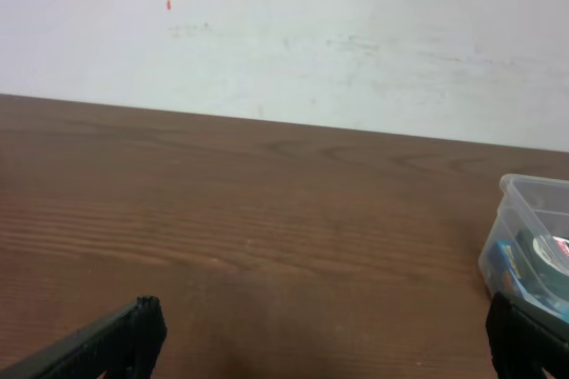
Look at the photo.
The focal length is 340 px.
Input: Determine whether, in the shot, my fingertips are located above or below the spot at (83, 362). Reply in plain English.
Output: The fingertips appear above the spot at (83, 362) in the shot.
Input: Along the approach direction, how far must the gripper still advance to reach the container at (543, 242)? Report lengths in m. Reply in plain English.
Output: Along where the gripper points, the separation between its tips and the container is 0.130 metres.
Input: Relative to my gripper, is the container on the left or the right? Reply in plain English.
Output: To bring the tool in line with the container, nudge it right.
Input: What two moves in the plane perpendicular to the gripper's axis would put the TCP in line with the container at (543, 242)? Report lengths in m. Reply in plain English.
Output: To line the gripper up with the container at (543, 242) in its own frame, it should move 0.160 metres right and 0.067 metres down.
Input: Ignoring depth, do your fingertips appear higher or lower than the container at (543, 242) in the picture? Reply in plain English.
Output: The fingertips are lower in the picture.
